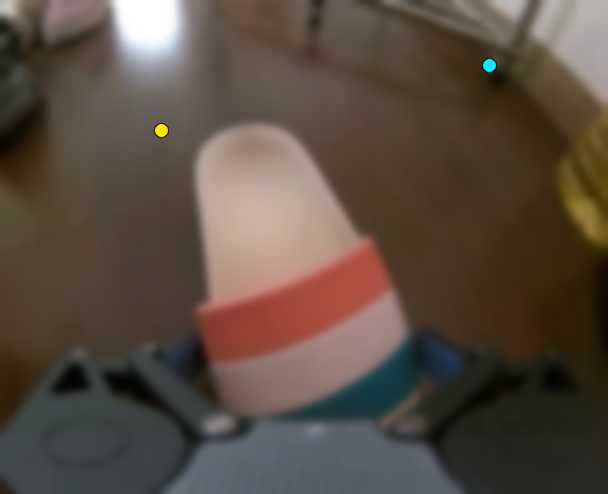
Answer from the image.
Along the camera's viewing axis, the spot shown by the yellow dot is 0.26 metres out.
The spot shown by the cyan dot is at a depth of 0.38 metres.
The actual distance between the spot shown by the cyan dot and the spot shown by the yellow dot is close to 0.45 metres.
